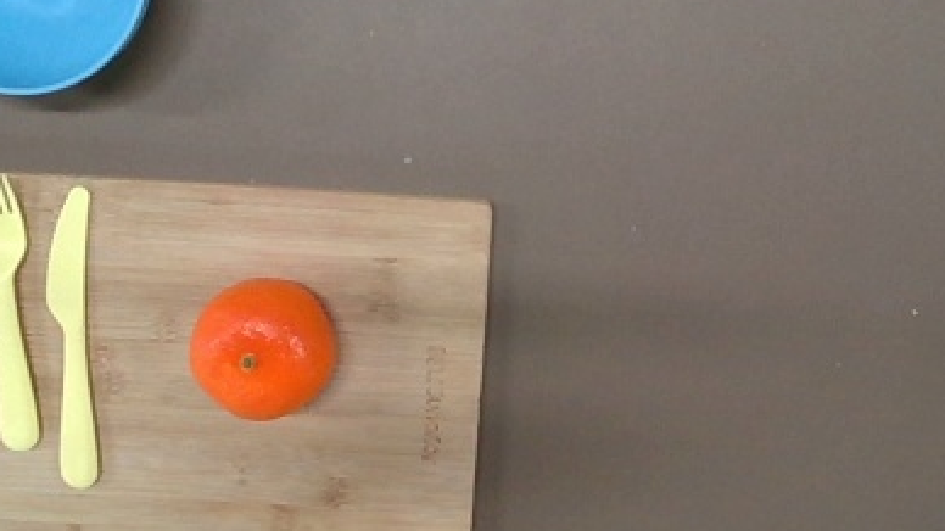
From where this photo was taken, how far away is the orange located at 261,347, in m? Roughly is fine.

about 0.48 meters

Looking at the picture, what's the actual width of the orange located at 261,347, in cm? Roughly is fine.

about 8 centimeters

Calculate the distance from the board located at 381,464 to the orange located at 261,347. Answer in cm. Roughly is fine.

about 12 centimeters

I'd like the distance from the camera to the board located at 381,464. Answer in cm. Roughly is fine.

about 55 centimeters

